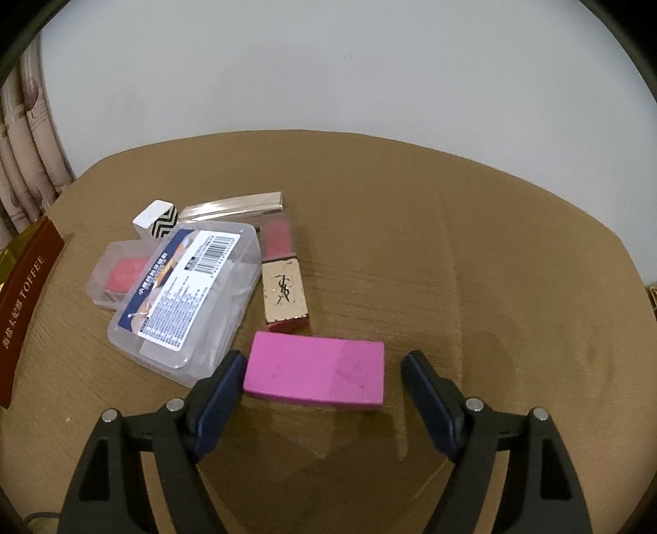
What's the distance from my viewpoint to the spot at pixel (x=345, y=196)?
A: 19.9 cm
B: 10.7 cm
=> A
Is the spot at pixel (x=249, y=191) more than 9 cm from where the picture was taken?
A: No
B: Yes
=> B
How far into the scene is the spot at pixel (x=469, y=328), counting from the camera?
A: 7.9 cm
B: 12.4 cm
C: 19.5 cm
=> B
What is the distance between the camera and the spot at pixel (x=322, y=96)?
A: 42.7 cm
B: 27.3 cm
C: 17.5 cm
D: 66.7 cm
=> B
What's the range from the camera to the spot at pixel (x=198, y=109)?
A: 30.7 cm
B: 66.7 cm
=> A
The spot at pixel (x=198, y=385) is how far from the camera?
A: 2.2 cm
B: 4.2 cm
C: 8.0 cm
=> C
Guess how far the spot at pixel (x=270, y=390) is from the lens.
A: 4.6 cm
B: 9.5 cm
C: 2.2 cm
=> B
